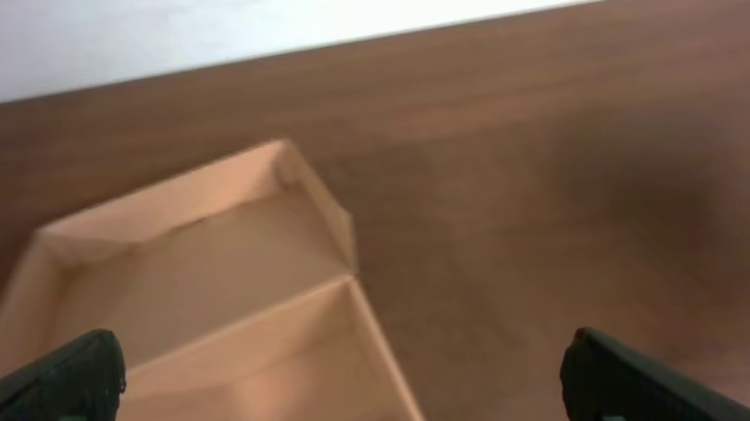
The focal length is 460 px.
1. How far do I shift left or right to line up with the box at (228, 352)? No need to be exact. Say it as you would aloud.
Left eighty millimetres.
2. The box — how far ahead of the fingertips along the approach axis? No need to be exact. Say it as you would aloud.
One hundred forty-nine millimetres.
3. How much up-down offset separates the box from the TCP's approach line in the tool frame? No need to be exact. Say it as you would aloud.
Down one hundred fifty-four millimetres.
